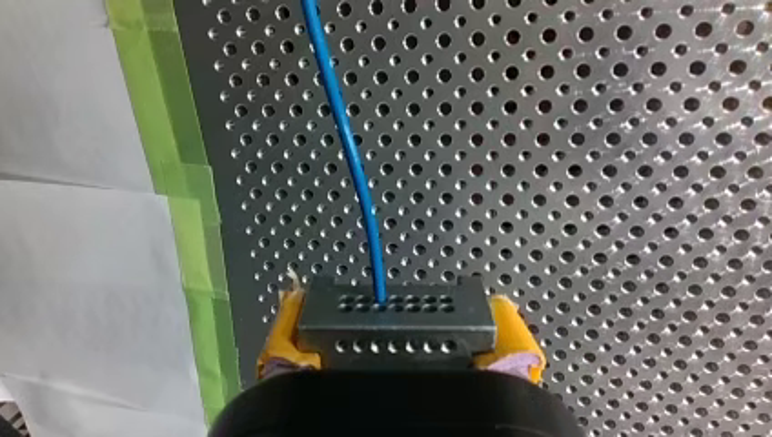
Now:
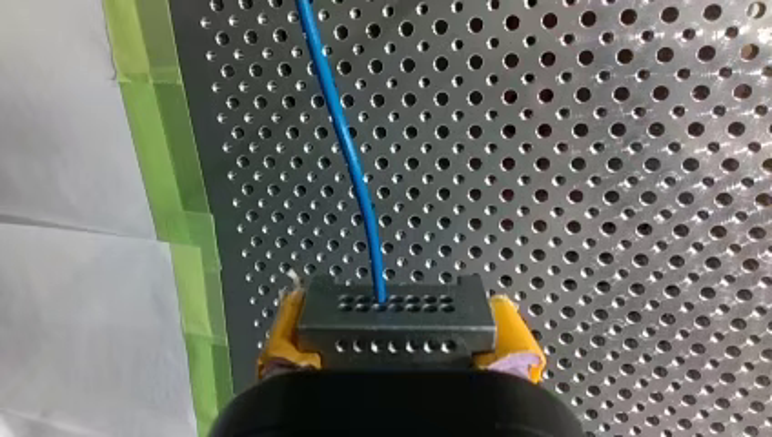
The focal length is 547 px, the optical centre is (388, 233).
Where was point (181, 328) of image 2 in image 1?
[181, 283]
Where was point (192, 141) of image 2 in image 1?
[188, 90]
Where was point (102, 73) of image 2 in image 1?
[95, 21]
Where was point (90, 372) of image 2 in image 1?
[89, 331]
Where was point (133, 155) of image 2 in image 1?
[128, 107]
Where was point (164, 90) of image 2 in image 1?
[159, 37]
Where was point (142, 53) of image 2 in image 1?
out of view
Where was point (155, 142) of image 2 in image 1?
[151, 93]
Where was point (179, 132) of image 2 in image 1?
[175, 81]
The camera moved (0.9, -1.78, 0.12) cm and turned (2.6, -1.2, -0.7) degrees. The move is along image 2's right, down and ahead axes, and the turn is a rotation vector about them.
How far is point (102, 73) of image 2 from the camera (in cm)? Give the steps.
Same point in image 1: (95, 21)
Lens distortion: small
Corrected for the turn = (95, 21) rotated by (-2.6, 1.2, 0.7) degrees = (117, 48)
Disparity in y = 48 − 73 = -25 px
Pixels from centre = 48 − 233 = -185 px
Depth = (focal length × move down − pixels from centre × move ahead) ÷ disparity = (547 × (-1.78) − (-185) × 0.12) ÷ (-25) = (-973.66 − (-22.2)) ÷ (-25) = -951.46 ÷ (-25) = 38.1 cm
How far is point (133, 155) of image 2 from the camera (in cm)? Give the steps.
Same point in image 1: (128, 107)
Lens distortion: small
Corrected for the turn = (128, 107) rotated by (-2.6, 1.2, 0.7) degrees = (146, 131)
Disparity in y = 131 − 155 = -24 px
Pixels from centre = 131 − 233 = -102 px
Depth = (focal length × move down − pixels from centre × move ahead) ÷ disparity = (547 × (-1.78) − (-102) × 0.12) ÷ (-24) = (-973.66 − (-12.24)) ÷ (-24) = -961.42 ÷ (-24) = 40.1 cm
